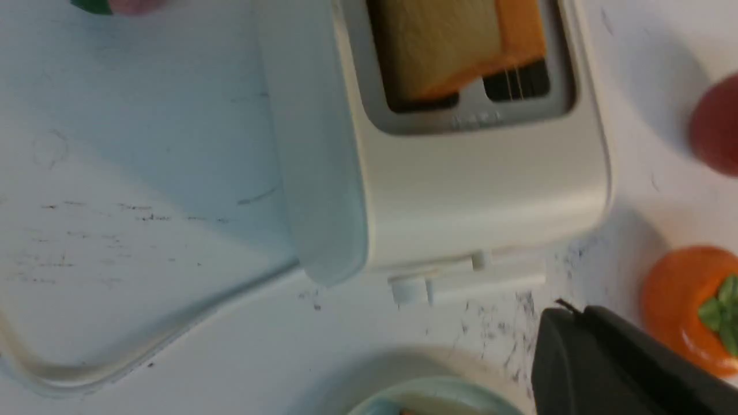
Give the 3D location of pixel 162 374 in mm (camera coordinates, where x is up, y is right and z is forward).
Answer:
(-97, -127, 317)

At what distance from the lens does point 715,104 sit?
0.392m

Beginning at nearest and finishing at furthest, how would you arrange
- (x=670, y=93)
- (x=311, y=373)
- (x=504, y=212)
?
(x=504, y=212) < (x=311, y=373) < (x=670, y=93)

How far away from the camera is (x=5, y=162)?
1.031 feet

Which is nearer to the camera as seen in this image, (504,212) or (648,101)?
(504,212)

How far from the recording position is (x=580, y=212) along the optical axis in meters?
0.220

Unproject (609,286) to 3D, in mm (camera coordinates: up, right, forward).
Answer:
(-56, 184, 404)

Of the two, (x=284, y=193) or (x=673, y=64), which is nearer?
(x=284, y=193)

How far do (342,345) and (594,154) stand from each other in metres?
0.204

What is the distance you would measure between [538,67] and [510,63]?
2.01 inches

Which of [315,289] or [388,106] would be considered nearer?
[388,106]

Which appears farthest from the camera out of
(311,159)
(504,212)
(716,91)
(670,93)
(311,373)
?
(670,93)

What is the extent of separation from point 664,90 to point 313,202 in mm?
347

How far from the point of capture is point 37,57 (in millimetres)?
328

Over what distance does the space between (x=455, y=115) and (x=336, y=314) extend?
0.184 meters

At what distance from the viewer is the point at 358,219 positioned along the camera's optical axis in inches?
7.76

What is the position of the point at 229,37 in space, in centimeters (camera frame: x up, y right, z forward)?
(12.2, -9.8, 36.0)

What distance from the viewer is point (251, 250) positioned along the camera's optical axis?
342 mm

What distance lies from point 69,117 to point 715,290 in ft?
1.440

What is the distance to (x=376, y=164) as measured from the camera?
0.640 feet

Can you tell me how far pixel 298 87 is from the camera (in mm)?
257

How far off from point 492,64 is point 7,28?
0.314 meters

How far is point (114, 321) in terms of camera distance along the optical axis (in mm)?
315
